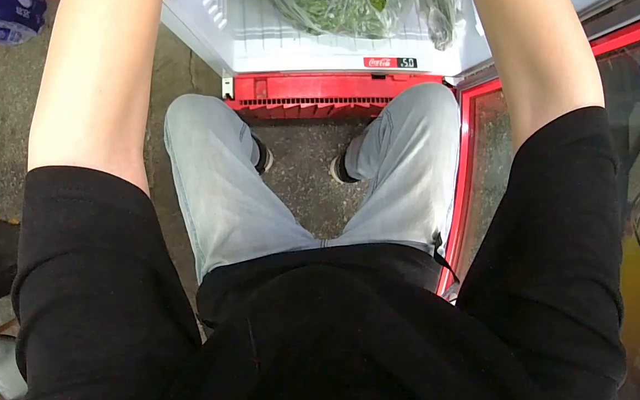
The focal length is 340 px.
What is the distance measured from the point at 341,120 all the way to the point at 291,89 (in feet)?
1.192

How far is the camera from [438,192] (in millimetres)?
558

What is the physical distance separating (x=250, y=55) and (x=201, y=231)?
399mm

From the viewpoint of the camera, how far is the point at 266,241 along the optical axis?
0.560 metres

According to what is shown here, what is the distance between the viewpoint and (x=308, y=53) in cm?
68.5

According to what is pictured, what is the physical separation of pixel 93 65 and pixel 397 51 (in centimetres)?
68.4

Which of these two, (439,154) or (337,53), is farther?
(337,53)

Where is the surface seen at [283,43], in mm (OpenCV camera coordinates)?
(-69, -337, 675)

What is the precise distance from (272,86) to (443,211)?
472mm

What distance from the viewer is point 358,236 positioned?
57.5cm

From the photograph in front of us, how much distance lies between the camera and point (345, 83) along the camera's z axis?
29.64 inches

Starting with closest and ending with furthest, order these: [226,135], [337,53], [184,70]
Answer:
[226,135] → [337,53] → [184,70]

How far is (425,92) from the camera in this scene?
1.864 feet

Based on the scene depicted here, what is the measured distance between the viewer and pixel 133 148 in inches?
6.92

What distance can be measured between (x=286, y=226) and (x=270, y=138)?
53.4 cm

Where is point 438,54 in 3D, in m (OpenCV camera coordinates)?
(0.293, -0.316, 0.704)

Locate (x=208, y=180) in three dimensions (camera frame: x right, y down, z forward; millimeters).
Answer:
(-176, -31, 517)

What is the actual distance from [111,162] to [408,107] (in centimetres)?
53.1

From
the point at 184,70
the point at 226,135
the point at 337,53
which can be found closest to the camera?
the point at 226,135

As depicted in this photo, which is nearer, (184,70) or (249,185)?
(249,185)

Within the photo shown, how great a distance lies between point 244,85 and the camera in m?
0.736

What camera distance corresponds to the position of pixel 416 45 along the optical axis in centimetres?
69.6
